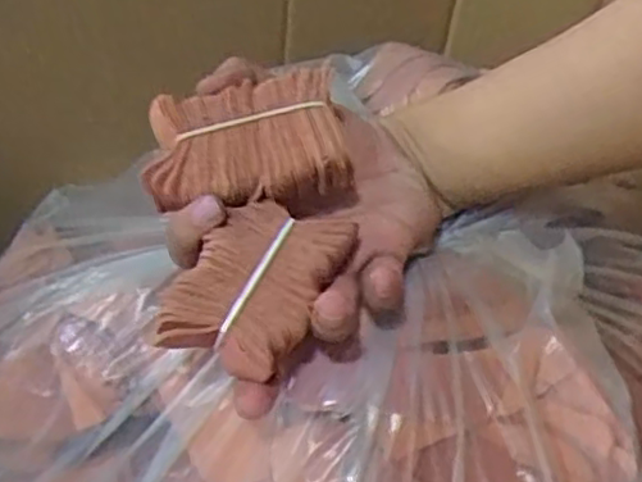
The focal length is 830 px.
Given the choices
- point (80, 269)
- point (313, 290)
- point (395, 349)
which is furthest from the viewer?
point (80, 269)

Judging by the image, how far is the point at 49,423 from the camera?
400 millimetres

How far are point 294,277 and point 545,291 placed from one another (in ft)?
0.362

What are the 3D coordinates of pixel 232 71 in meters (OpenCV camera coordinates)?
(-0.039, -0.075, 0.363)

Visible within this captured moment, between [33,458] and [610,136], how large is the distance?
0.316 meters

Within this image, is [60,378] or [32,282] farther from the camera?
[32,282]

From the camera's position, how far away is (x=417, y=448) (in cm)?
34.4

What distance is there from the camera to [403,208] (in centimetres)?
38.8

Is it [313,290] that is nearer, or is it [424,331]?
[313,290]

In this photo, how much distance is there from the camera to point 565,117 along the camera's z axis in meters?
0.372

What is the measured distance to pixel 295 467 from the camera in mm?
354

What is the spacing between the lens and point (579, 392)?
1.088 ft

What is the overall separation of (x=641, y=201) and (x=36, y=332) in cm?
36.0

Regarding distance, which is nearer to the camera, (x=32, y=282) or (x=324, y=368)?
(x=324, y=368)

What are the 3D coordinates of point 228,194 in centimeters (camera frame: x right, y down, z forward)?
(-3.9, -2.0, 34.5)

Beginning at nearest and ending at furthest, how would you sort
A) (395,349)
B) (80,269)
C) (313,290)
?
(313,290)
(395,349)
(80,269)

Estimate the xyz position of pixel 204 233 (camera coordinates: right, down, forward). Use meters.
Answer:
(-0.048, -0.003, 0.339)

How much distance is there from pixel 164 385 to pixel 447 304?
5.26 inches

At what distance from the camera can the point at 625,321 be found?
389mm

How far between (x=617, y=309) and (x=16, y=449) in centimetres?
30.3

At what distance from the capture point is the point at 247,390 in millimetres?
319

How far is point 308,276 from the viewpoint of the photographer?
0.329m

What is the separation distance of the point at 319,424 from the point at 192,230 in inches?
3.88
